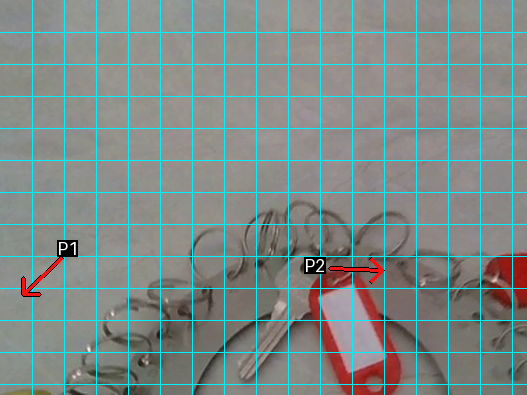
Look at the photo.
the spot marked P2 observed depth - 209 mm
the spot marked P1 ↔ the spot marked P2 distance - 144 mm
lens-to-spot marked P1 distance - 225 mm
